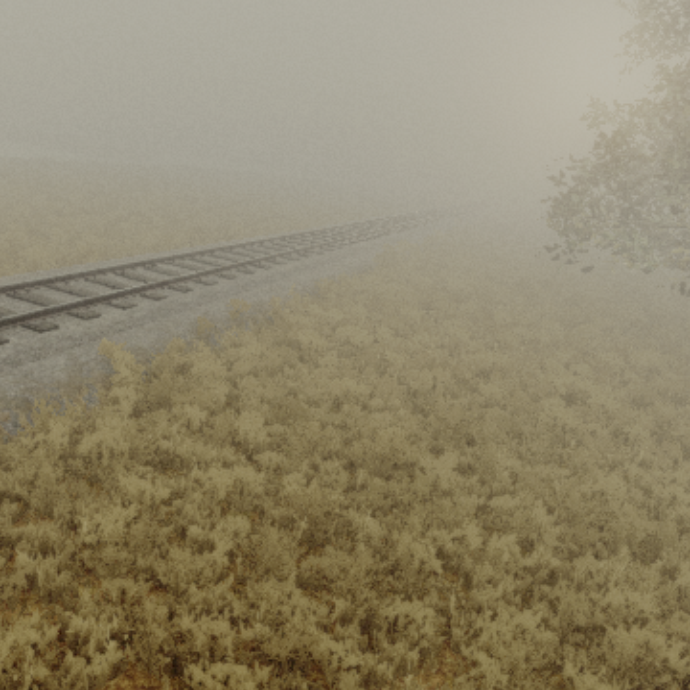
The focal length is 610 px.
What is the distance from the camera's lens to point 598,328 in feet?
61.7

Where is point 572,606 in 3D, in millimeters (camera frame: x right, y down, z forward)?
(2191, 2550, 6297)

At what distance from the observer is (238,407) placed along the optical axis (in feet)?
33.1

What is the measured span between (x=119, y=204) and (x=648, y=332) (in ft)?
73.6

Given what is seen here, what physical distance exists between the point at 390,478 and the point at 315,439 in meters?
1.20

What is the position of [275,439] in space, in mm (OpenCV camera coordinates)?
(-1070, 1400, 9108)

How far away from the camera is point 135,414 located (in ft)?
30.4

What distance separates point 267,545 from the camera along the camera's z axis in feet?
21.1

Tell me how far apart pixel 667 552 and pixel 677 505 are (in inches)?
45.9

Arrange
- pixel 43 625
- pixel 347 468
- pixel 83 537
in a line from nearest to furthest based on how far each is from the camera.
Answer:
pixel 43 625, pixel 83 537, pixel 347 468

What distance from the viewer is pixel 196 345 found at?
11800 mm

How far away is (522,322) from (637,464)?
746 cm

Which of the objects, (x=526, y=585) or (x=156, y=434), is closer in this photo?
(x=526, y=585)

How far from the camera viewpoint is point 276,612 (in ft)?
18.5

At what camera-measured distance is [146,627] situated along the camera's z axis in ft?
16.8

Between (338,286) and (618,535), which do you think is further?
(338,286)

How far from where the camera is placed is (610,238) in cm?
2059

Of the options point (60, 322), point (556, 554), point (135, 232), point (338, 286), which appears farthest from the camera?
point (135, 232)

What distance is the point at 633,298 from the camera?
25.4 meters

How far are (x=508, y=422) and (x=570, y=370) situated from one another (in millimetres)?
4633

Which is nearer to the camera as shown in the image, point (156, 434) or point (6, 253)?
point (156, 434)

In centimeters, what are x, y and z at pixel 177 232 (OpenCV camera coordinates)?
(-624, -415, 2206)
